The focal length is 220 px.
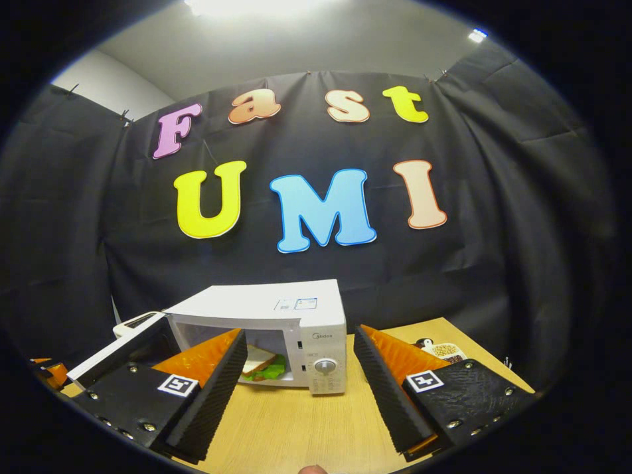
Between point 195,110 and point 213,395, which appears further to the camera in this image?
point 195,110

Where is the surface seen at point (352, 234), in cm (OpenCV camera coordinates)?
(12.6, -0.9, 71.5)

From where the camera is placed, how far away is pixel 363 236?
714mm

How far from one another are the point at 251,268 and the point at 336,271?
29.3 cm

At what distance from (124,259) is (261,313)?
853 mm

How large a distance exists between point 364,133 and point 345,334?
2.535 ft

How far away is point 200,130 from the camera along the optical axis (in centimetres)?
72.4

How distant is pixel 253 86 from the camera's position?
734 mm

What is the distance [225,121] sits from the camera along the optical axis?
72.7 cm

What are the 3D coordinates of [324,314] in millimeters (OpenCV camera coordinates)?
(18, 158, 361)

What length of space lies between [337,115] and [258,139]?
0.337 m

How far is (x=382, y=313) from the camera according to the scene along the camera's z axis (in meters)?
0.691

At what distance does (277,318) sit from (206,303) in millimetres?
208

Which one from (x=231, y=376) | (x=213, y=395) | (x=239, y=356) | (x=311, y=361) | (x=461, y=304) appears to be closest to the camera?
(x=213, y=395)

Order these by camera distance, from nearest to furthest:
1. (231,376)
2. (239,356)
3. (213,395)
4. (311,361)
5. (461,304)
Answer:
(213,395), (231,376), (239,356), (311,361), (461,304)

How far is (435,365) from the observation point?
0.079m

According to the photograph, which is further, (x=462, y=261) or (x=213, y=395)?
(x=462, y=261)

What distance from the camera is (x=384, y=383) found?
0.256ft

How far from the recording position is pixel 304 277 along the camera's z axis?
71.0cm

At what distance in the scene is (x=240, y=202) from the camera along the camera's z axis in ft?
2.357

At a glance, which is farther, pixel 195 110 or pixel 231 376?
pixel 195 110

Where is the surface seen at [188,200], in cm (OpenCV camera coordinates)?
(-49.3, -16.5, 71.2)

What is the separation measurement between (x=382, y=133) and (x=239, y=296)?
824 mm
